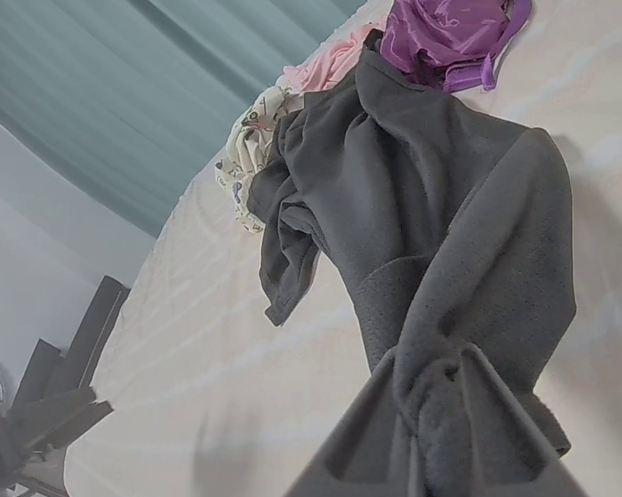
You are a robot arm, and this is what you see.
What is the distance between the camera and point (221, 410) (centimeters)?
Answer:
36.2
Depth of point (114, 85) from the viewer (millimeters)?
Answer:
1921
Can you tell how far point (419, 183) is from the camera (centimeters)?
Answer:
19.5
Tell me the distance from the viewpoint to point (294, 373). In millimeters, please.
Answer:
283
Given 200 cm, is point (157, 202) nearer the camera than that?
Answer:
no
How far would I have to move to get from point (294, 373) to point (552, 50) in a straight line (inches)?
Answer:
12.3
